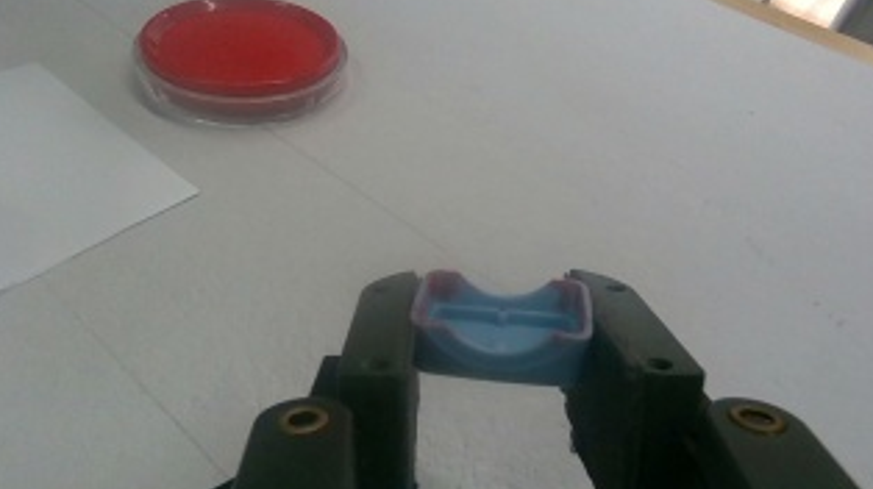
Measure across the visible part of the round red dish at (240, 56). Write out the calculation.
True span ≈ 7.4 cm
Opposite edges: (137, 59), (343, 59)
Apparent span = 343 - 137 = 206 px
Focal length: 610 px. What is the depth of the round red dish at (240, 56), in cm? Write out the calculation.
Distance from the camera = focal length * true span / apparent span = 610 * 7.4 / 206 = 21.9 cm
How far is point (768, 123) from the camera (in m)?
0.275
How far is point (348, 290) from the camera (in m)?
0.174
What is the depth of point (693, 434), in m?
0.067
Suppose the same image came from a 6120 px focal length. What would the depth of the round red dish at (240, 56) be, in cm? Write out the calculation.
Distance from the camera = focal length * true span / apparent span = 6120 * 7.4 / 206 = 219.8 cm
